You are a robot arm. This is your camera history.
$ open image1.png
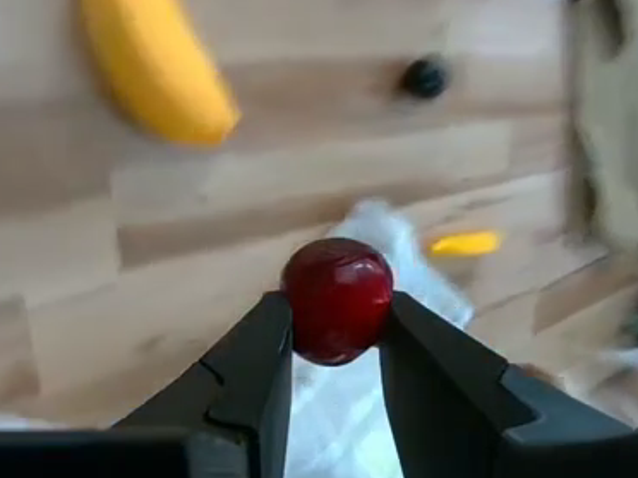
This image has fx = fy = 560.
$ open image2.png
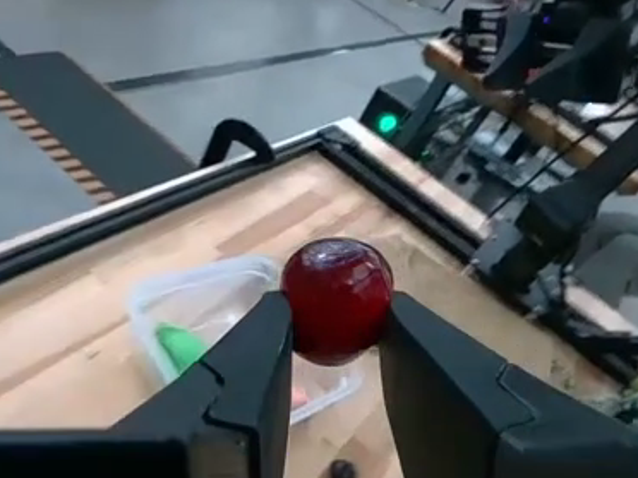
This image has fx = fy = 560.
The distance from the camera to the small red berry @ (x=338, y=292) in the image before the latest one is 0.096 m.
